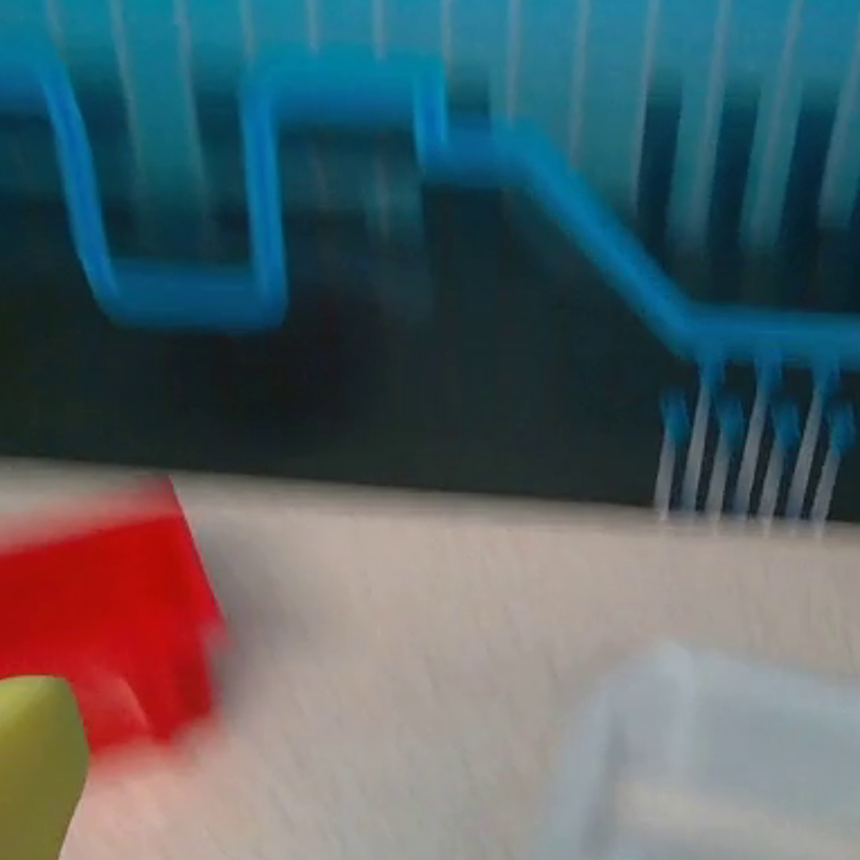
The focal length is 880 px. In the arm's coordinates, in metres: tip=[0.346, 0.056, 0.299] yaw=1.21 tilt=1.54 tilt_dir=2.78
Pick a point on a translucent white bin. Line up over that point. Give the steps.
Translucent white bin: at (730, 791)
Where the gripper would land: below the picture
Gap right in the picture ≈ 0.127 m
Gap up in the picture ≈ 0.225 m
Picture right, in the arm's axes = (cos(yaw), sin(yaw)) = (cos(1.21), sin(1.21)) = (0.353, 0.936)
Picture up, in the arm's axes = (-sin(yaw), cos(yaw)) = (-0.936, 0.353)
Move = gap right * picture right + gap up * picture up = 0.127 * (0.353, 0.936) + 0.225 * (-0.936, 0.353) = (-0.166, 0.198) m
Goal = tip + move = (0.346, 0.056) + (-0.166, 0.198) = (0.180, 0.254) m
Distance to move = sqrt((-0.166)^2 + 0.198^2) = 0.258 m
Already lined up (within 0.02 m)? 0.258 >= 0.02, so no
